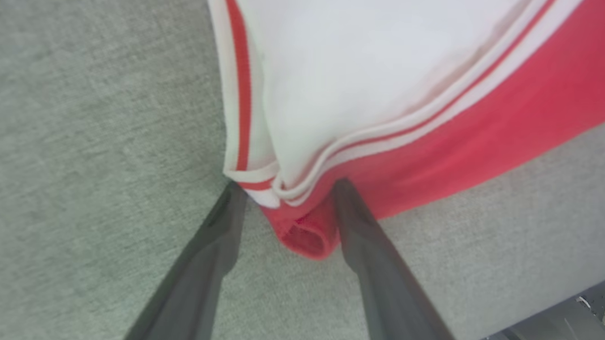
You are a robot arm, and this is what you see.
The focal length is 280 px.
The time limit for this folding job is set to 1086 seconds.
Operator: Does the spot located at (382, 57) fall at a range of less than 5 cm from the camera?
Robot: nope
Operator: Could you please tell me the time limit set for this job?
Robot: 1086 seconds
Operator: Is the spot at pixel (336, 169) set back farther from the camera than the spot at pixel (469, 227)?
Robot: nope
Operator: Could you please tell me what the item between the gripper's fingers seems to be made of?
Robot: Soft fabric
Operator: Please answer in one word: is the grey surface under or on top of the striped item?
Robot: Under
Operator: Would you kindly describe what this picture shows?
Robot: Two dark gripper fingers are at the corner of a folded red and white cloth with striped edging, which lies on a grey surface.
Operator: How far off is the spot at pixel (0, 253) from the spot located at (382, 57)?
Robot: 14.1 cm
